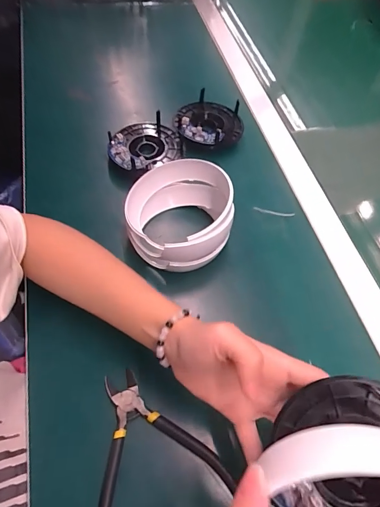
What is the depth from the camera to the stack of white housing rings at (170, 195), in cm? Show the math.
Opposite edges: (179, 159), (179, 272)
Actual span parallel to the image plane ≈ 12.6 cm
Apparent span = 272 − 159 = 113 px
Focal length ≈ 350 px
Distance = focal length × actual span / apparent span = 350 × 12.6 / 113 = 39.0 cm
